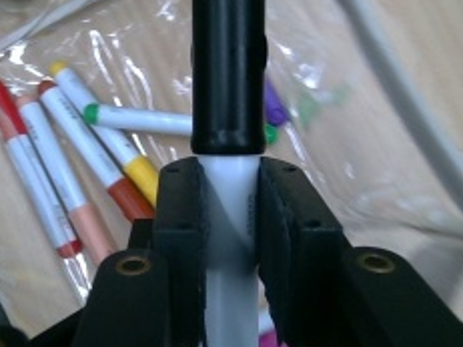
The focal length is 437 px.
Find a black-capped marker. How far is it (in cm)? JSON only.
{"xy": [227, 71], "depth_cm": 10.2}
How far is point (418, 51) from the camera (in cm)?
33.8
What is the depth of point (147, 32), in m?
0.325
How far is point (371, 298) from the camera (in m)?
0.063
